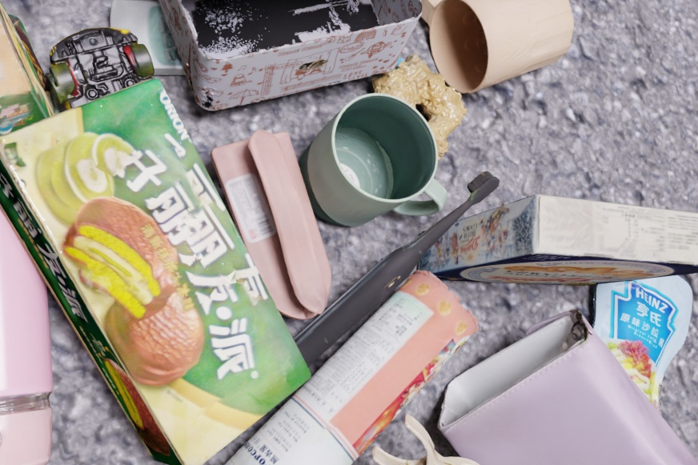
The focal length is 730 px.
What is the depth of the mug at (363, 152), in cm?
58.2
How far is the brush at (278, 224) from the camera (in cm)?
56.3
